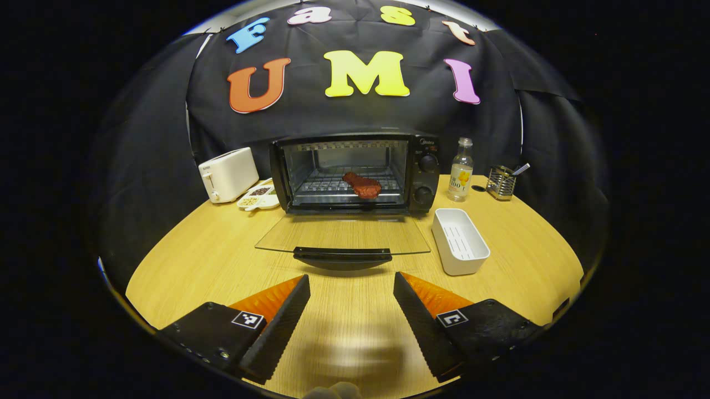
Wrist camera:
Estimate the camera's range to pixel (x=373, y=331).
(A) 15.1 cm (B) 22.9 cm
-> (A) 15.1 cm
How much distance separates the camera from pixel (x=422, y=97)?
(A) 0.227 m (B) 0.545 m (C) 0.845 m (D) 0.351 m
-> (B) 0.545 m
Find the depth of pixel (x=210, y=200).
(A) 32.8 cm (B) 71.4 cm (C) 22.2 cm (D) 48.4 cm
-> (D) 48.4 cm
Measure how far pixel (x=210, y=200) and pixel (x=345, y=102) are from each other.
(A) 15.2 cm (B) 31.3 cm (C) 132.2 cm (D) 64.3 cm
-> (D) 64.3 cm
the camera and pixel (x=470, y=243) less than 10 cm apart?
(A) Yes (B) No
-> (B) No
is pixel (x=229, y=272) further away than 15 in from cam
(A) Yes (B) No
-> (B) No
